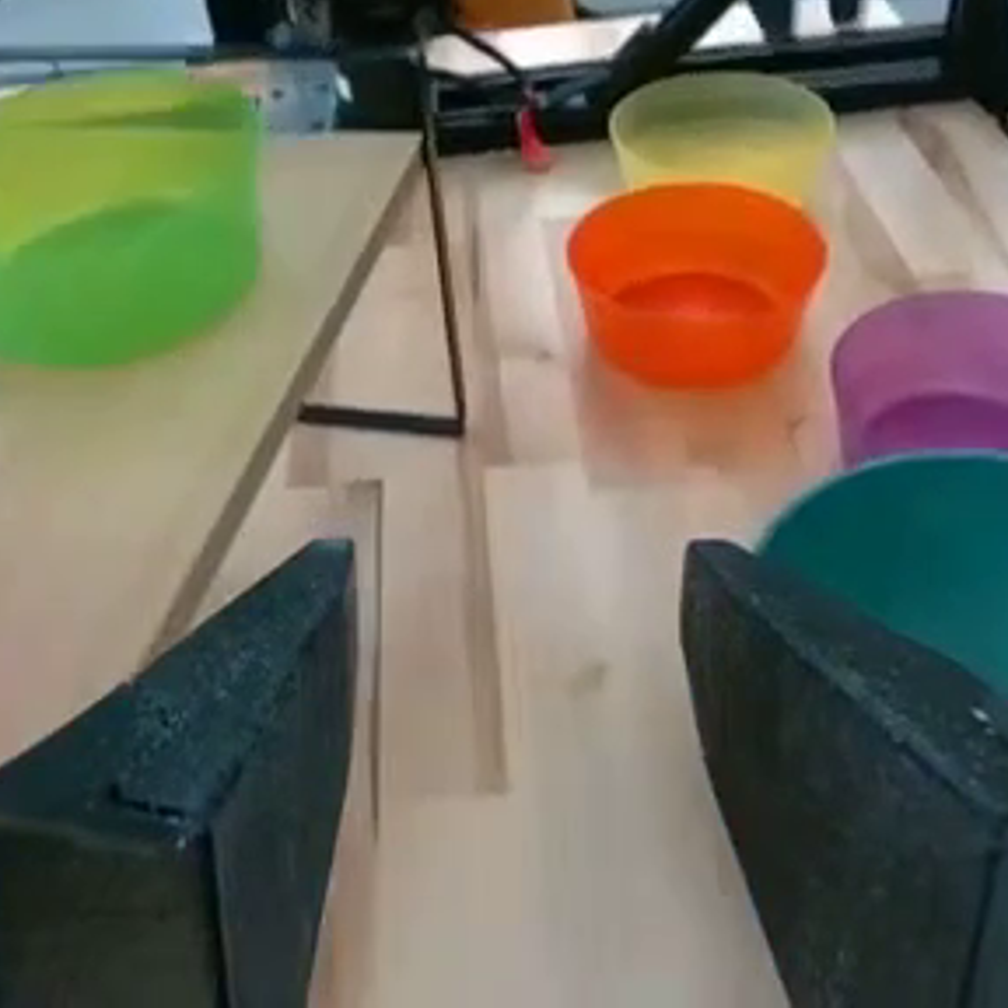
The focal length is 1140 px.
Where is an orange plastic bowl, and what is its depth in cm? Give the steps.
Location: (694, 257)
Edge pixels: (579, 285), (813, 285)
Span in the image = 813 - 579 = 234 px
True span ≈ 11.0 cm
Depth = focal length · true span / span in the image = 1140 · 11.0 / 234 = 53.6 cm
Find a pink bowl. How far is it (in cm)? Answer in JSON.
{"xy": [964, 365], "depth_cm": 48.2}
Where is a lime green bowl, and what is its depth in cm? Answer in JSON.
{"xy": [71, 208], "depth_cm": 39.4}
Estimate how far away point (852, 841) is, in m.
0.07
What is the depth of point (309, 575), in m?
0.10
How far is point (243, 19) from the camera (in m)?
1.09
